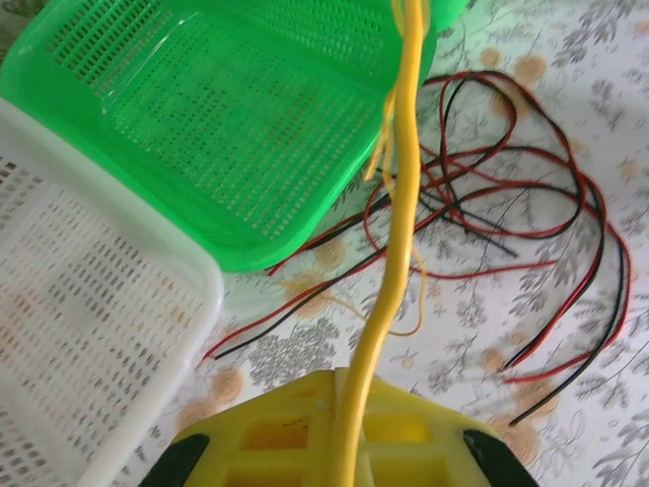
In this image, is pixel column 99, row 67 over 20 cm away from the camera?
(A) No (B) Yes

(B) Yes

Pixel column 590, row 136 closer than 15 cm to the lens?
(A) Yes (B) No

(B) No

Relative to the camera, is pixel column 43, row 310 farther off than pixel column 286, row 455?
(A) No (B) Yes

(B) Yes

